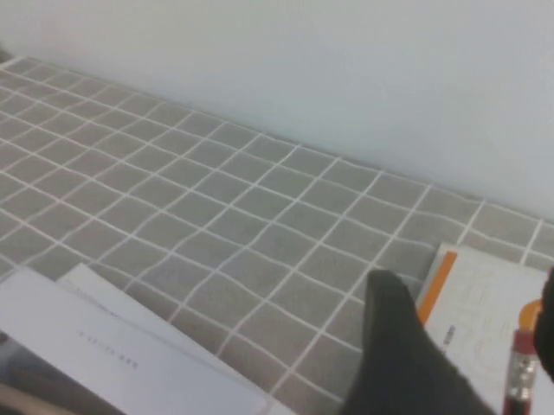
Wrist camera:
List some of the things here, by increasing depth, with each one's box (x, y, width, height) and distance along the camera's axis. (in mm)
1. white box: [0, 269, 269, 146]; 311 mm
2. white and orange box: [417, 245, 137, 170]; 359 mm

